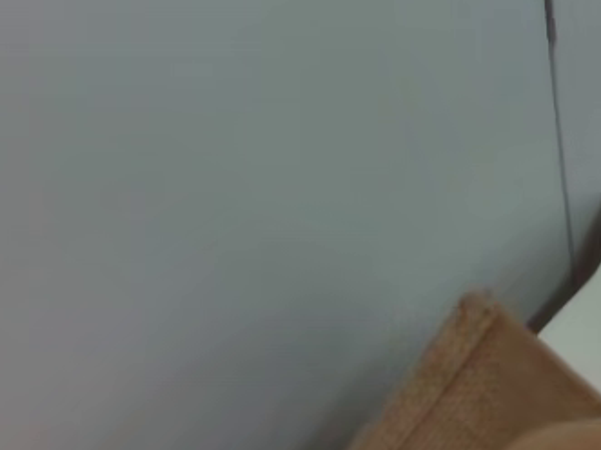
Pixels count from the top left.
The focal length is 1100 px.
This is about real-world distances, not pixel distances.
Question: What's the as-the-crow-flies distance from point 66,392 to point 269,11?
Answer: About 13.6 centimetres

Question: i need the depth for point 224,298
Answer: About 38.2 centimetres

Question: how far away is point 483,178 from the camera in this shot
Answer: About 46.2 centimetres

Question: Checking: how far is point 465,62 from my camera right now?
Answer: About 42.3 centimetres

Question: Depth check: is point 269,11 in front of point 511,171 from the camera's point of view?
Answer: Yes

